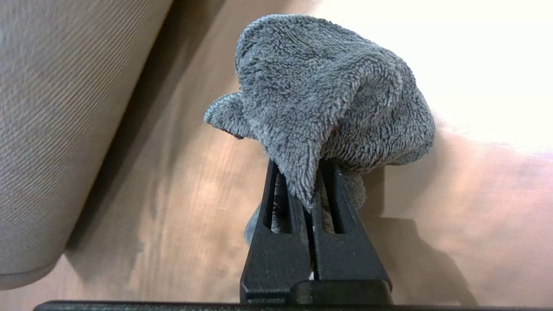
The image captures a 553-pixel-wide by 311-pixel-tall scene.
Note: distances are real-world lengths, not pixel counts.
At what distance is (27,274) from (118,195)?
0.423 ft

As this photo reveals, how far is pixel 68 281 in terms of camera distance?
436 mm

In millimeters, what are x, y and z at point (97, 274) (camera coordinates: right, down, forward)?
(-250, 170, 384)

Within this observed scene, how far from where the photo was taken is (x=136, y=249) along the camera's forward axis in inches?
12.99

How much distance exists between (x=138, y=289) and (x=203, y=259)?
0.414 feet

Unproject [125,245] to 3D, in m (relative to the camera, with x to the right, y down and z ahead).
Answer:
(-0.187, 0.115, 0.342)

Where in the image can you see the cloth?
(328, 91)

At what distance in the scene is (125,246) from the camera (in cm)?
34.2

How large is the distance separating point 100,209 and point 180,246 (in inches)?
6.26

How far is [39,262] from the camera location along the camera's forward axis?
317mm

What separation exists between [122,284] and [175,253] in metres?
0.120

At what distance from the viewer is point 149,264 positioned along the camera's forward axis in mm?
317

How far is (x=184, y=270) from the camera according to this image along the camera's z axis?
0.286 m

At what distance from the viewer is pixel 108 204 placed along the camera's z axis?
35.7cm

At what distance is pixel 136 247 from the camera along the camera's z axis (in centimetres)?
33.0
